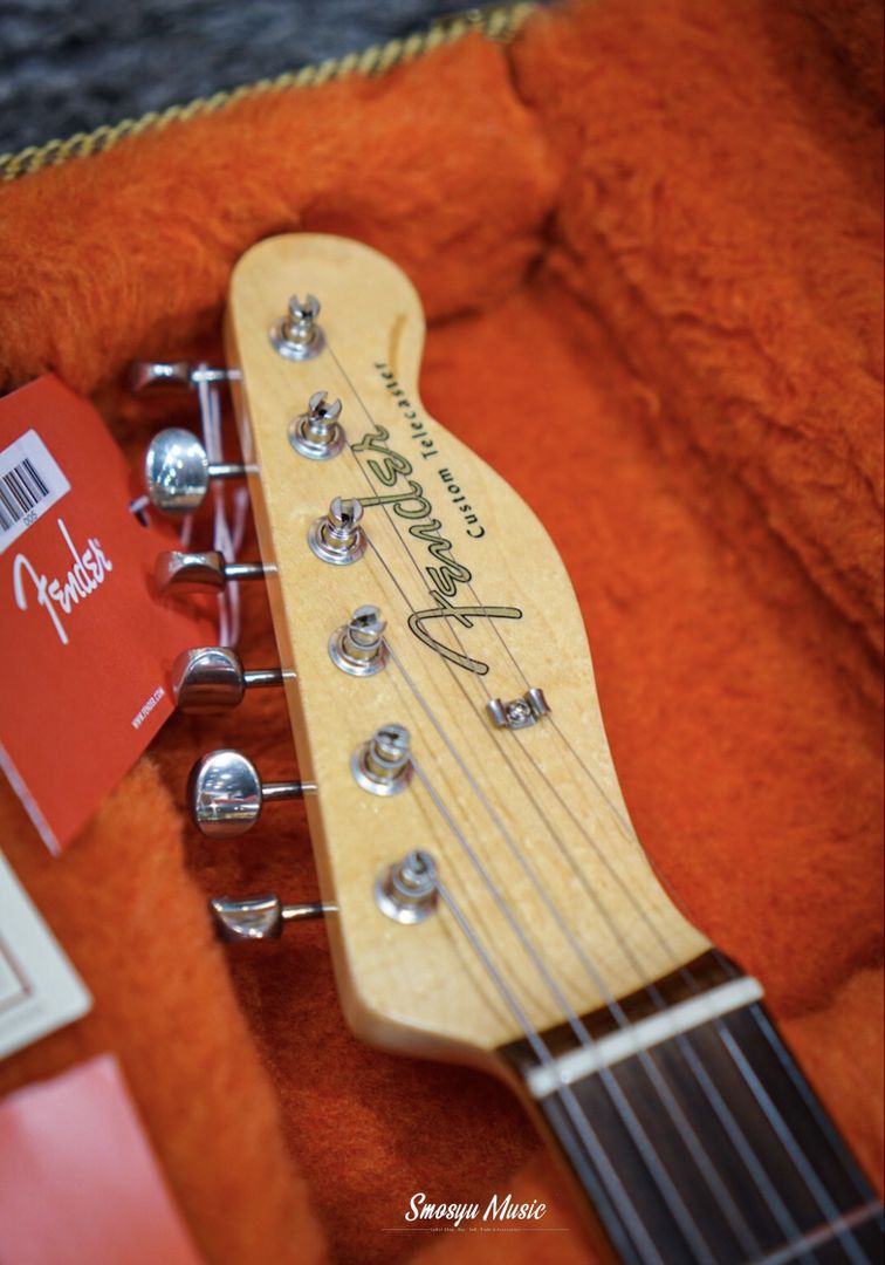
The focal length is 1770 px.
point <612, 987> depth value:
320 millimetres.
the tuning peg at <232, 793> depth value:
340 millimetres.
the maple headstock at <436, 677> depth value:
346 millimetres.
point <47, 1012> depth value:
303 millimetres.
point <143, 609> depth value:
363 millimetres.
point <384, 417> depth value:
383 millimetres.
